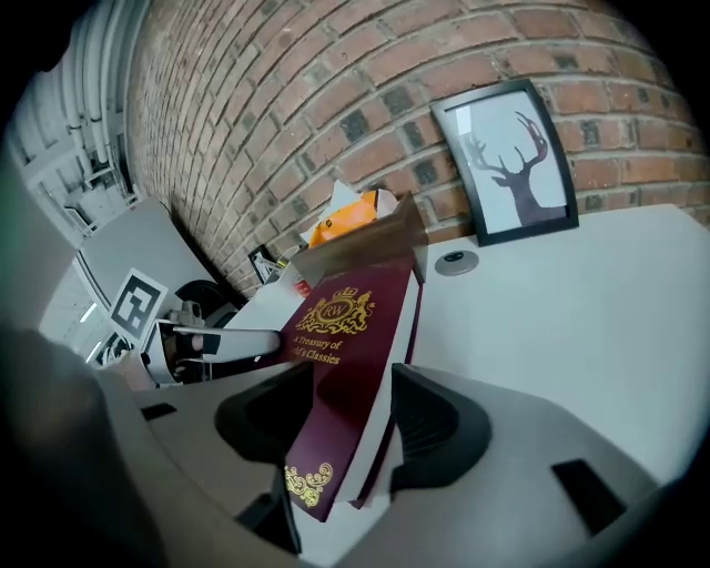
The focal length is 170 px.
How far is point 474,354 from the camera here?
0.366 feet

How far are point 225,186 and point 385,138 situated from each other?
0.47 metres

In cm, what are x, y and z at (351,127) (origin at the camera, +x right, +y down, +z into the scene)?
(-0.4, -24.4, 21.2)

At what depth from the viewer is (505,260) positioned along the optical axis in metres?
0.16

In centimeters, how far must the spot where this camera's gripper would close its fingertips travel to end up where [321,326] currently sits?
6.1

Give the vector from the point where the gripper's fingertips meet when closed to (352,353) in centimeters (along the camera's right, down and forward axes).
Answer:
(0.6, 0.0, 1.1)

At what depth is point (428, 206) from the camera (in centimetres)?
25.2

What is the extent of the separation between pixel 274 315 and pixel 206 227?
1.972 feet

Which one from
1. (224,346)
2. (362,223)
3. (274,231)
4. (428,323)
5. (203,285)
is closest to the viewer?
(224,346)

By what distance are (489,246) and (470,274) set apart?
0.06 meters

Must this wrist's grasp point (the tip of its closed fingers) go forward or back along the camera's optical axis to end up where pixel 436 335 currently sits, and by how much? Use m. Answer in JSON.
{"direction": "forward", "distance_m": 0.038}

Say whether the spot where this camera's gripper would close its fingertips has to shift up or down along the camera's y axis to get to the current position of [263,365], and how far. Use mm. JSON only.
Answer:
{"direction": "down", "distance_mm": 36}

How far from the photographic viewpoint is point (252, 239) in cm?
50.2

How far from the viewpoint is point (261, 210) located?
40.2 cm

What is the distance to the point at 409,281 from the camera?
6.27 inches

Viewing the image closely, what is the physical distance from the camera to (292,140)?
0.25 metres

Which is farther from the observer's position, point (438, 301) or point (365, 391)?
point (438, 301)

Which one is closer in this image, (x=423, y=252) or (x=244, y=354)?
(x=244, y=354)

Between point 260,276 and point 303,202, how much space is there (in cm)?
36.3

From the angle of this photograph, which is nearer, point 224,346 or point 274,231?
point 224,346

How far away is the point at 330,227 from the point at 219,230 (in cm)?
61.9

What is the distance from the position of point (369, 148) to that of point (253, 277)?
26.80 inches

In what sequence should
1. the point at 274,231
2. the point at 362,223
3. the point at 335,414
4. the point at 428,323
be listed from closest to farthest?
the point at 335,414
the point at 428,323
the point at 362,223
the point at 274,231

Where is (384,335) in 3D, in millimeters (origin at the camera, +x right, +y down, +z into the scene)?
(22, 40, 117)

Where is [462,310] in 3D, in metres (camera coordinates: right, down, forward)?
(0.108, 0.029, 0.149)

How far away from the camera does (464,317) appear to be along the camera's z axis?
0.14 m

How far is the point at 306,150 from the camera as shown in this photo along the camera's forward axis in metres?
0.26
